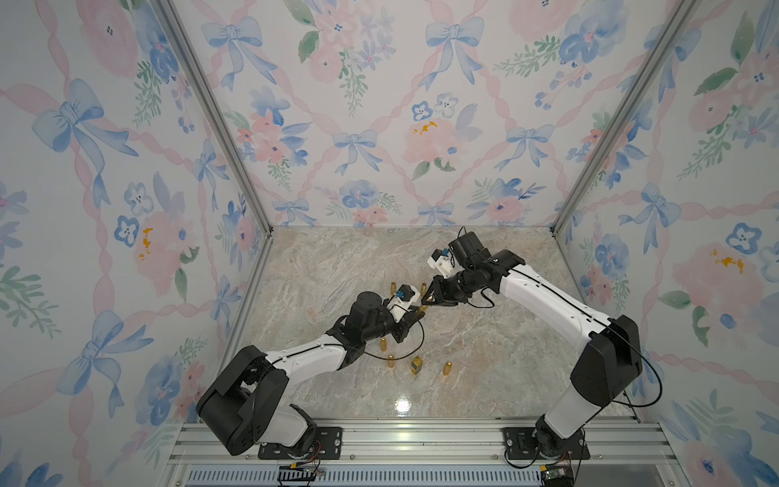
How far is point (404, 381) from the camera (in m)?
0.860
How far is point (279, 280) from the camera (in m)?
1.078
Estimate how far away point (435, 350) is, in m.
0.916
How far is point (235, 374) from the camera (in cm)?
46.0
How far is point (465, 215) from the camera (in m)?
1.228
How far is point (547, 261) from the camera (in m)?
1.132
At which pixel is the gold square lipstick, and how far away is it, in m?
(416, 363), 0.825 m
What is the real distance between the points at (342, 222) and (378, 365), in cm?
61.1
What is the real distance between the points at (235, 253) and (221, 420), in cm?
73.2
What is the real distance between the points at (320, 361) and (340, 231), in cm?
73.8
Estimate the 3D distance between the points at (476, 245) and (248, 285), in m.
0.863
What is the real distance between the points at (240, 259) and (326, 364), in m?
0.691
